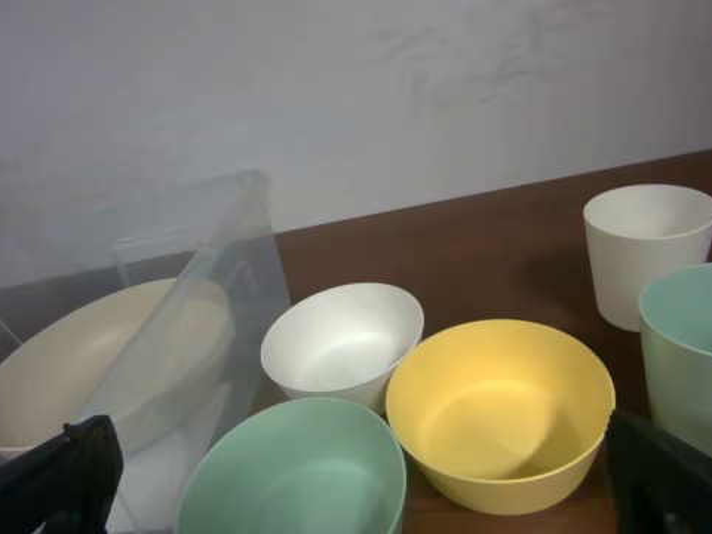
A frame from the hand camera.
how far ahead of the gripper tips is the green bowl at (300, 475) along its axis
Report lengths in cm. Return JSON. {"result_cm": 14.4}
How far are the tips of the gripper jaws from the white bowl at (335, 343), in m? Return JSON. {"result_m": 0.309}
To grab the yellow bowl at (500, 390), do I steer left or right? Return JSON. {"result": "right"}
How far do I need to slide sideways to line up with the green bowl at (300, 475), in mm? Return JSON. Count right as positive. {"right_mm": -32}
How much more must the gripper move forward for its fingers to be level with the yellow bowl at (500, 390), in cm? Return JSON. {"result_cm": 18.3}
